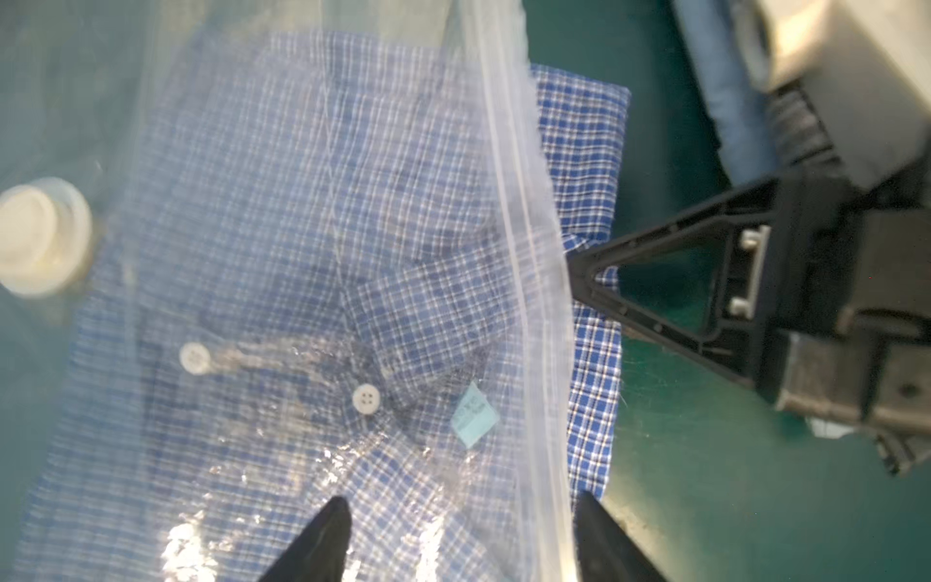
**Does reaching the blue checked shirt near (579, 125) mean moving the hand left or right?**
Right

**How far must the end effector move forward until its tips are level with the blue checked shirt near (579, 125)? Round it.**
13 cm

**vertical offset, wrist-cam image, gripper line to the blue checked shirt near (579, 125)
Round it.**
Up by 8 cm

